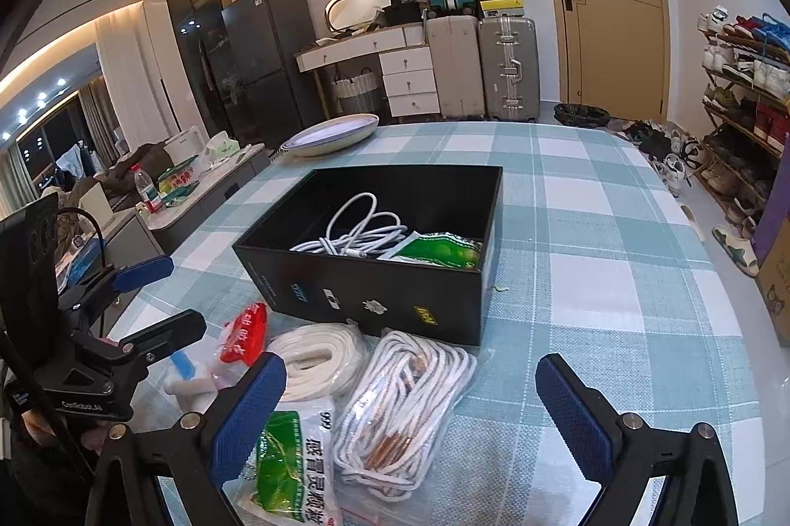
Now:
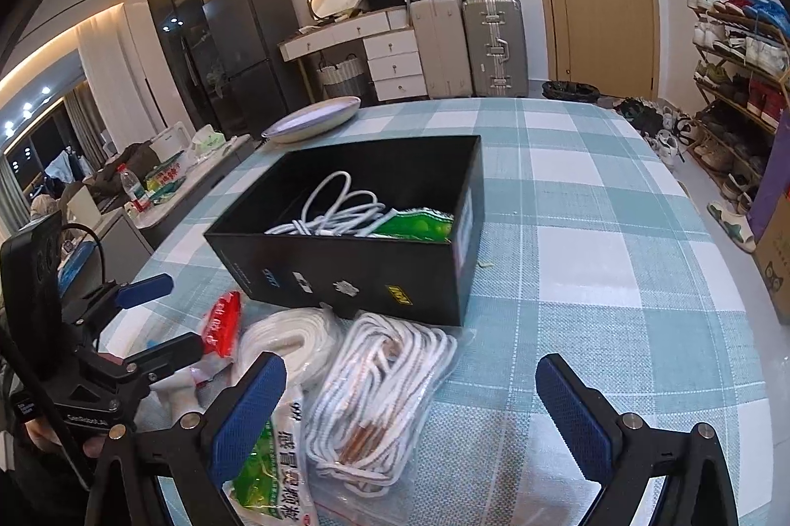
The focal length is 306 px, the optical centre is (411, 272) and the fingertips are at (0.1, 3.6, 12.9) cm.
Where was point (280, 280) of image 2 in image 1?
[308, 295]
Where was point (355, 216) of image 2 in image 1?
[379, 237]
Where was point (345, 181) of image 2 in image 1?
[371, 203]
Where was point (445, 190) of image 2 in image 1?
[466, 216]
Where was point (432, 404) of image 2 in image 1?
[452, 417]
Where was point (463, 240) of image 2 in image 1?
[487, 268]
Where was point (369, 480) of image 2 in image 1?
[394, 485]
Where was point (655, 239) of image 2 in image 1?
[660, 267]
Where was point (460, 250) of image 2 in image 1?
[485, 277]
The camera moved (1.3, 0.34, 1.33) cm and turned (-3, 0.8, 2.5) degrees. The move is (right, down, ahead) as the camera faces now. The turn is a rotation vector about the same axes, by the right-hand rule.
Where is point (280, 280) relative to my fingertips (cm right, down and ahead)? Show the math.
In image 1: (308, 295)
Lens distortion: too large to triangulate
Depth by eye ≈ 18.7 cm
Right of the camera ≈ -8.6 cm
Down from the camera ≈ 0.5 cm
From the fingertips = (right, down, depth) − fingertips = (-8.6, 0.5, 18.7) − (0.1, 3.6, 12.9) = (-8.7, -3.1, 5.8) cm
Between the fingers? no
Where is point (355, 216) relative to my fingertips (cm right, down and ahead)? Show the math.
In image 1: (379, 237)
Lens distortion: small
Without the rotation = (379, 237) rotated by (3, -0.8, -2.5) degrees = (373, 222)
Shift in x = 373 − 355 = 18 px
Pixels from centre = 373 − 411 = -38 px
Depth = (focal length × move right − pixels from centre × move ahead) / shift = (306 × 1.3 − (-38) × 1.33) / 18 = (397.8 − (-50.54)) / 18 = 448.34 / 18 = 24.9 cm
Right of the camera = (x − centre x) × depth / focal length = (355 − 411) × 24.9 / 306 = -4.6 cm
Down from the camera = (y − centre y) × depth / focal length = (216 − 272) × 24.9 / 306 = -4.6 cm
From the fingertips = (right, down, depth) − fingertips = (-4.6, -4.6, 24.9) − (0.1, 3.6, 12.9) = (-4.7, -8.2, 12.0) cm
Between the fingers? no
